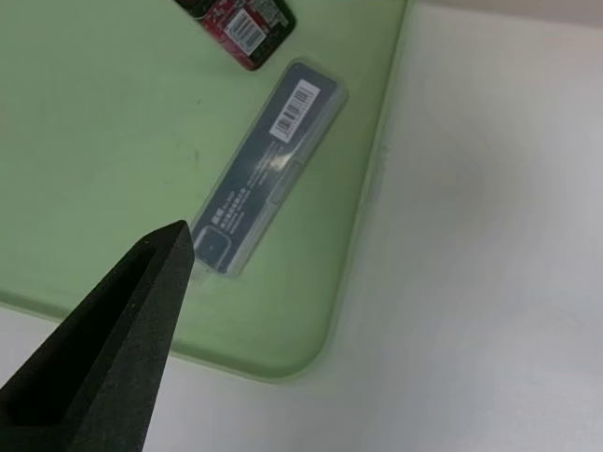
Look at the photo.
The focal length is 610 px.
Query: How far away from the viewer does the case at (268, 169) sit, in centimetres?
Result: 33.9 cm.
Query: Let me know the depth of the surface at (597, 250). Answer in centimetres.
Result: 29.7 cm.
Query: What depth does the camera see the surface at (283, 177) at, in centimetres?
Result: 33.7 cm.
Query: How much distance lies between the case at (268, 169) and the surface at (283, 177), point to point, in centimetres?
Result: 1.0 cm.
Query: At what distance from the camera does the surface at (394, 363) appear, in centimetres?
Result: 31.9 cm.
